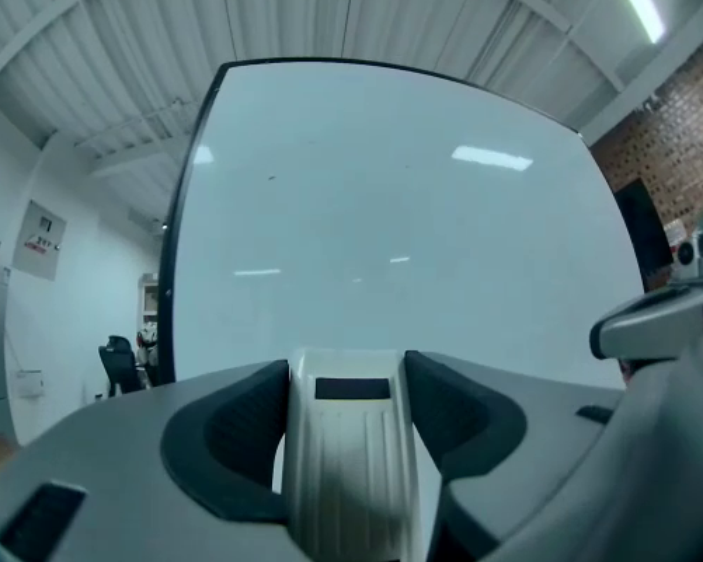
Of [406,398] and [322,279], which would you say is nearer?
[406,398]

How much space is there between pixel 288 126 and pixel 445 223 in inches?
8.94

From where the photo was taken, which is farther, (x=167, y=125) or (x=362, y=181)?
(x=167, y=125)

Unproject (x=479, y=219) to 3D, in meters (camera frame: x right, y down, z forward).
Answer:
(0.161, -0.075, 0.236)

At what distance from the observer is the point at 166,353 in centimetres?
15.3

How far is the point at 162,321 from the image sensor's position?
158mm

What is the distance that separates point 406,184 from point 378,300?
140 millimetres

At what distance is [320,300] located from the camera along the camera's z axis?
18.7 centimetres

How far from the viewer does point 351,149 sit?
0.225m

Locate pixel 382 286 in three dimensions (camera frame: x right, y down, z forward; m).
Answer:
(0.029, 0.005, 0.198)

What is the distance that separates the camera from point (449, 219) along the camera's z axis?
22.7 cm

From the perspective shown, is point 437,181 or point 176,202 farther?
point 437,181

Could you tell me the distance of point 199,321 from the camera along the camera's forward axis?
0.542 feet

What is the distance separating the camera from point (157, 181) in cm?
161.4

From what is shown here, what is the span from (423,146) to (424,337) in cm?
24.2

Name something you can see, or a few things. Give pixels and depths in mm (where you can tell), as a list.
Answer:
- board (414, 209): 221 mm
- eraser (348, 461)

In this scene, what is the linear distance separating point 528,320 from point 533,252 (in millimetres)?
99

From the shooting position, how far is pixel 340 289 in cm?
19.1
